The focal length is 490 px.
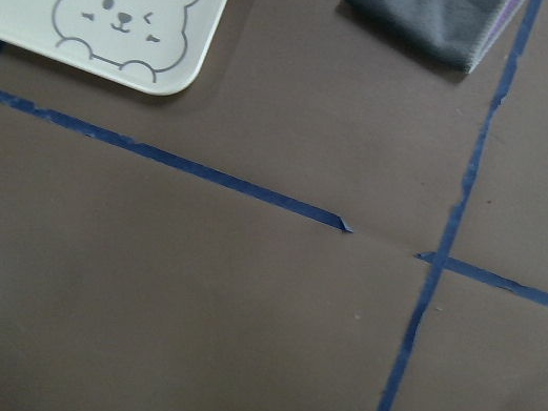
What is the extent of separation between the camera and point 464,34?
0.384m

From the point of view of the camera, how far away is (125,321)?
382mm

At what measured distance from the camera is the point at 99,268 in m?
0.386

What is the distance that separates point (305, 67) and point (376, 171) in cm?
10.2

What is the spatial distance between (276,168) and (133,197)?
11.6 centimetres

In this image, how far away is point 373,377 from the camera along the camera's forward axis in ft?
1.234

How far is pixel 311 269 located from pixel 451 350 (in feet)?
0.417

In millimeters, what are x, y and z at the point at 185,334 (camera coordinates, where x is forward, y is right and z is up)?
(381, -69, -101)

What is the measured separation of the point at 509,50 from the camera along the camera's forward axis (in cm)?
39.4

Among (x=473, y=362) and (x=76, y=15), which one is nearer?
(x=473, y=362)

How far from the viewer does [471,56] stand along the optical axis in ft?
1.243

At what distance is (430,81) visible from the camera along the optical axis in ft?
1.290

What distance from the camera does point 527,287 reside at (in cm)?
38.0

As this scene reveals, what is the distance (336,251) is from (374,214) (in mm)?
43

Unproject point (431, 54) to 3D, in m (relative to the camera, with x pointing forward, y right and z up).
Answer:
(0.387, 0.126, 0.121)

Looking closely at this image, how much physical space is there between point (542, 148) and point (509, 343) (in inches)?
6.23

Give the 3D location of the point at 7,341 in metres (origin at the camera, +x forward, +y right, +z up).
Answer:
(0.382, -0.207, -0.106)

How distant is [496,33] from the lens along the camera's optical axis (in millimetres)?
390

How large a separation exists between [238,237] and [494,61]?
25.3 centimetres
